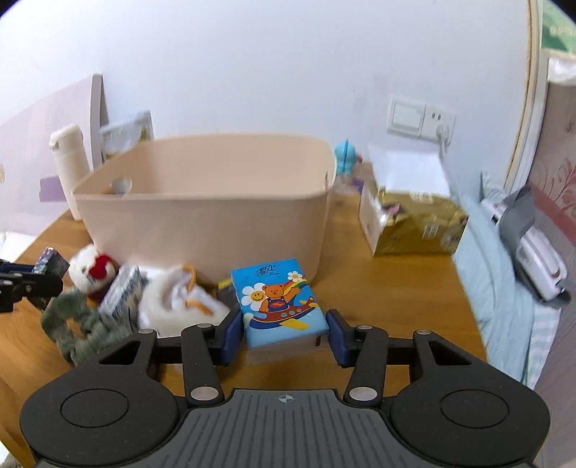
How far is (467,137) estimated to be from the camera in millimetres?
543

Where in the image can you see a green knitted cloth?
(82,328)

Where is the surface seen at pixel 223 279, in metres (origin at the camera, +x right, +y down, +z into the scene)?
(-0.068, 0.028, 0.260)

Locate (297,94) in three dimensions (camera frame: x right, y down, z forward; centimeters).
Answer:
(1.3, -36.5, 54.5)

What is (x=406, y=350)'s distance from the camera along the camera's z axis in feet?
0.283

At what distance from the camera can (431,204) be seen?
1.049 feet

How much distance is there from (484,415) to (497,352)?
436 mm

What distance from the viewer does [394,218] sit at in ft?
0.998

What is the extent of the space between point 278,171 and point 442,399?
37.4 cm

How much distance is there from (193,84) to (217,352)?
0.673m

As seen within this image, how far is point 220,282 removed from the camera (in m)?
0.262

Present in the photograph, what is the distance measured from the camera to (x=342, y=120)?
22.57 inches

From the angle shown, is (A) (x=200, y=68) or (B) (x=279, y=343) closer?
(B) (x=279, y=343)

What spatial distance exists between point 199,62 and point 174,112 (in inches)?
5.89

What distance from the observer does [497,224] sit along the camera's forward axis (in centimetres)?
40.2

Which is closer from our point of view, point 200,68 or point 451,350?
point 451,350

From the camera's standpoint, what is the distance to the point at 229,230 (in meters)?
0.219

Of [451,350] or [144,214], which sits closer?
[451,350]
